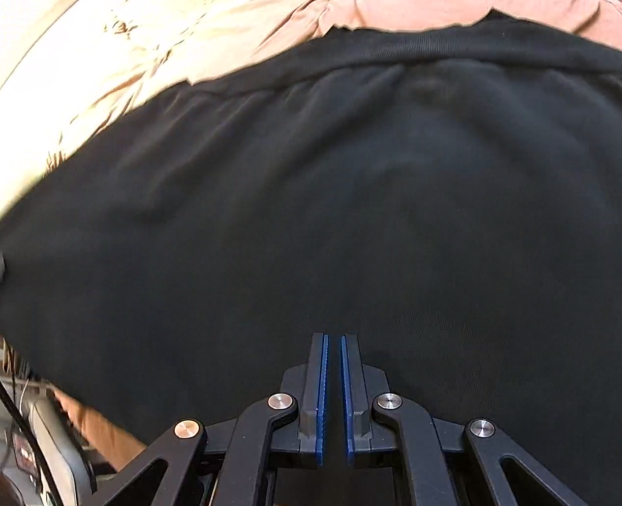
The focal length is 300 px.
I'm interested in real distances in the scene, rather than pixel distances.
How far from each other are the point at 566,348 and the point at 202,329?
0.173 meters

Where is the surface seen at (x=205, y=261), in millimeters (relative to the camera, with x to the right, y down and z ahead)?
(-62, 5, 177)

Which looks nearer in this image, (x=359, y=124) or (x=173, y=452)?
(x=173, y=452)

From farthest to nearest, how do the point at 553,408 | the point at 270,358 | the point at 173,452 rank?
1. the point at 270,358
2. the point at 553,408
3. the point at 173,452

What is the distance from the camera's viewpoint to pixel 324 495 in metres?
0.101

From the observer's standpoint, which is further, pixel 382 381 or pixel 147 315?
pixel 147 315

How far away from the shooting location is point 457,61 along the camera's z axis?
0.580ft

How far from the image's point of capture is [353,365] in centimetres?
9.3

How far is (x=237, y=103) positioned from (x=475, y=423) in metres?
0.274

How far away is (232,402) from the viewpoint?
134 mm

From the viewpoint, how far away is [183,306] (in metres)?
0.169

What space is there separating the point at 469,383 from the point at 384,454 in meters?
0.055

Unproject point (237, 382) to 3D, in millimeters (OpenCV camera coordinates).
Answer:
(-36, 61, 138)

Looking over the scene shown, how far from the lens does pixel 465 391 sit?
0.321 ft

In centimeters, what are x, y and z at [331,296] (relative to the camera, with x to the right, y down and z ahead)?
(0.9, 1.9, 13.7)

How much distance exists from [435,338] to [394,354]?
0.68 inches

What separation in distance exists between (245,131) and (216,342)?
0.154m

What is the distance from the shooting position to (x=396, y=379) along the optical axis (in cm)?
11.0

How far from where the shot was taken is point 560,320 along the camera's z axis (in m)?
0.092

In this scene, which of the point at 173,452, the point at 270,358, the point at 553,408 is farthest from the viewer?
the point at 270,358

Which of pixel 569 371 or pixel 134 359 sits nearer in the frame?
pixel 569 371

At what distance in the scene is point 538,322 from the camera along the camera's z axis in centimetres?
9.6

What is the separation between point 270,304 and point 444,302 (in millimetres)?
80
